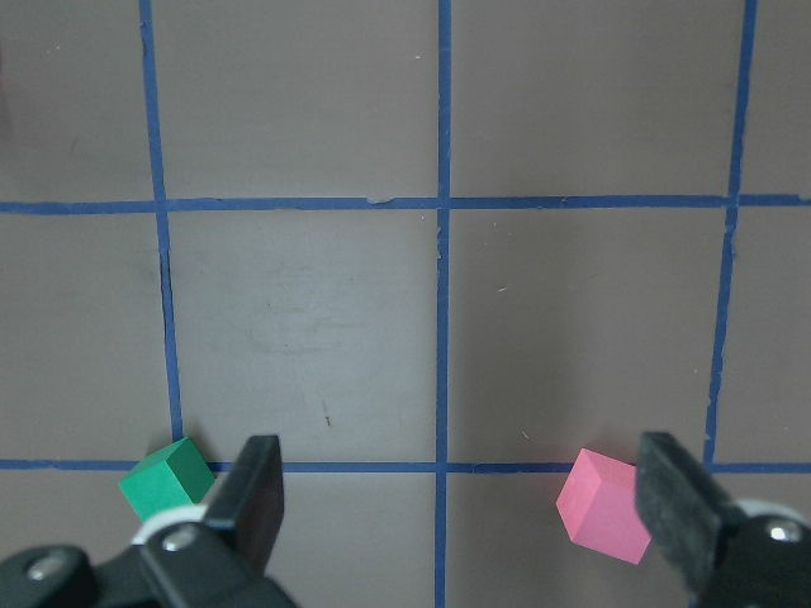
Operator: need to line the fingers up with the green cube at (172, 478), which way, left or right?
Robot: Left.
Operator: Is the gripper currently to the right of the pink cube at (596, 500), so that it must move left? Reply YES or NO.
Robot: NO.
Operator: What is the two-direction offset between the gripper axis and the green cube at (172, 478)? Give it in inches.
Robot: 9in to the left / 7in down.
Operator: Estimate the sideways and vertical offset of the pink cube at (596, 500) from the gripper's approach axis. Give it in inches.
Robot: 5in to the right / 7in down.
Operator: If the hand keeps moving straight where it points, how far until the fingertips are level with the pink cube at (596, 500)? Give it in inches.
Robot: 11in.
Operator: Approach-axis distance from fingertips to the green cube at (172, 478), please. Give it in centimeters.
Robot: 29cm.
